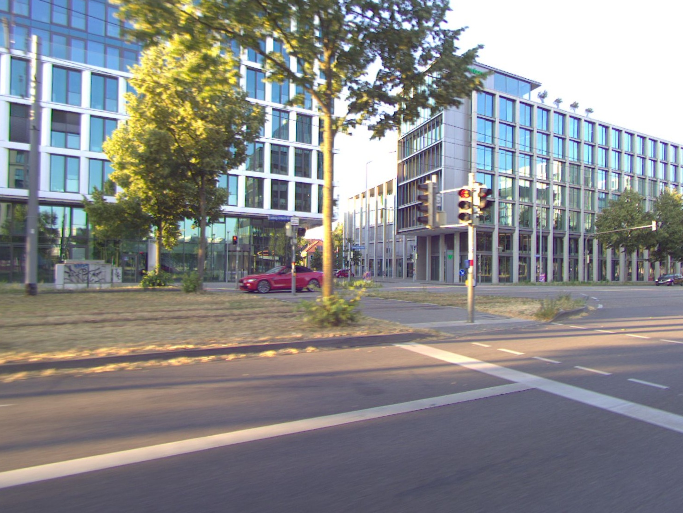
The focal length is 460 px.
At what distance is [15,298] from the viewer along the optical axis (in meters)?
14.3

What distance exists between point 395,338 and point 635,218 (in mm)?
59400

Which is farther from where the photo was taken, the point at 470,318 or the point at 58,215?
the point at 58,215

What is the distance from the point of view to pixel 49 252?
37.5 meters

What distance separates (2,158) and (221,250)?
18.8 meters

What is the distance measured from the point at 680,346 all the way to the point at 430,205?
5924mm

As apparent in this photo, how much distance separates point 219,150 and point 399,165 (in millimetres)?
56957

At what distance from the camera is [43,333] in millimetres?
7372

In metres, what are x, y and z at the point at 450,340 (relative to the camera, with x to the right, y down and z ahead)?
(1.97, 1.47, 8.31)

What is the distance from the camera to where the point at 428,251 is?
7102 centimetres

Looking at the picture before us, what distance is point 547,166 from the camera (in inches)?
2669

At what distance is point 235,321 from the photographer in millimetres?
9442

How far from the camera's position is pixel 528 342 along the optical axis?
8362mm

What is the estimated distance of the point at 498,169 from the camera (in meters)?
62.6

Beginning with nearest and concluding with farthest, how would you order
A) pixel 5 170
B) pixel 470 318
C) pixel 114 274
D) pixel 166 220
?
1. pixel 470 318
2. pixel 114 274
3. pixel 166 220
4. pixel 5 170

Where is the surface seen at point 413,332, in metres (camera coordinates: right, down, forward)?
(1.33, 1.36, 8.57)

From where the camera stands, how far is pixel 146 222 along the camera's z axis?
2759 centimetres

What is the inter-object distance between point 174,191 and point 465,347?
84.5ft

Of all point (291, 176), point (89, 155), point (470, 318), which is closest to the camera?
point (470, 318)

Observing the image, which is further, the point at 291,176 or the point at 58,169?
the point at 291,176

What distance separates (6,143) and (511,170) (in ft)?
188

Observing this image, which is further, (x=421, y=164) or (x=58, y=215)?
(x=421, y=164)

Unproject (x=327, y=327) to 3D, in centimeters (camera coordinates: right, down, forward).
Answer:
(-27, 125, 844)
